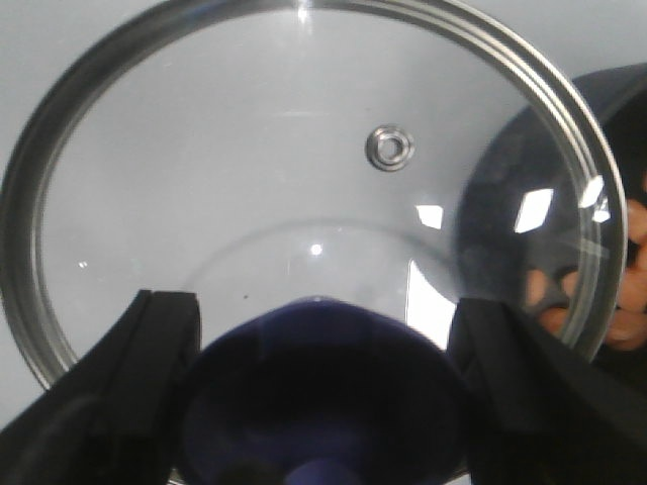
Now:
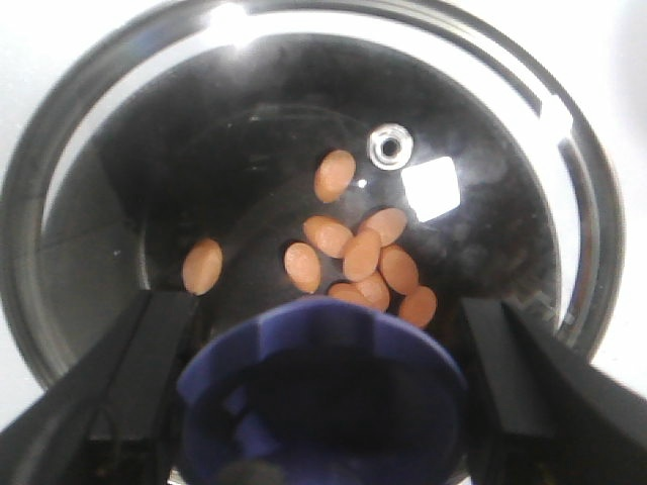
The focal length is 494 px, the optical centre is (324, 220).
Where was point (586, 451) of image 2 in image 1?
on the gripper
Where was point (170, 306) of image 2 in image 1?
on the gripper
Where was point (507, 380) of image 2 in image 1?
on the gripper
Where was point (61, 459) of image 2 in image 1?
on the gripper
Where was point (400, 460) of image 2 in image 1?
moved
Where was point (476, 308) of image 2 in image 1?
on the gripper
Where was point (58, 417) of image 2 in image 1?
on the gripper
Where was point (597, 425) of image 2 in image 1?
on the gripper
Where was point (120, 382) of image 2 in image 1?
on the gripper
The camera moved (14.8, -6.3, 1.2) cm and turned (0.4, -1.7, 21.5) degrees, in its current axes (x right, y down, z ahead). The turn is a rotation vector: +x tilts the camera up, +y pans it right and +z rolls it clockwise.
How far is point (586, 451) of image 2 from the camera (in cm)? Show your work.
Match in image 1: it moves with the camera, so can't triangulate
Estimated depth: about 6.8 cm
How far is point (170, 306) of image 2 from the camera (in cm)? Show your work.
Match in image 1: it moves with the camera, so can't triangulate
Estimated depth: about 9.7 cm
